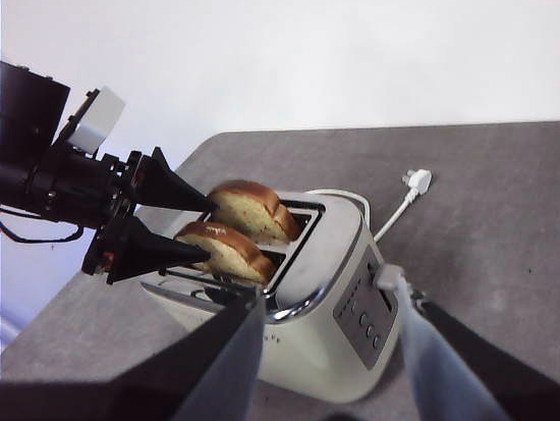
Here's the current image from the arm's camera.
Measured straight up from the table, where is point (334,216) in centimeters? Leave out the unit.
17.8

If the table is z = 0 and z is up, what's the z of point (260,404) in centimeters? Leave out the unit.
0.0

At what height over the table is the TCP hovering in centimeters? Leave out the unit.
36.3

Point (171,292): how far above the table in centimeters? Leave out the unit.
17.5

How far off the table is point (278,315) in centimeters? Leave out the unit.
17.5

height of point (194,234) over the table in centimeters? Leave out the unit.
22.0

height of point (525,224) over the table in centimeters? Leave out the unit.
0.0

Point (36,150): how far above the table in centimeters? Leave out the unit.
35.8

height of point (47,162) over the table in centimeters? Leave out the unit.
34.7

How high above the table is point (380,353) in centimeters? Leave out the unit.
4.2

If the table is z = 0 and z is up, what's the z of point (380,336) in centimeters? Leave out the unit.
5.8

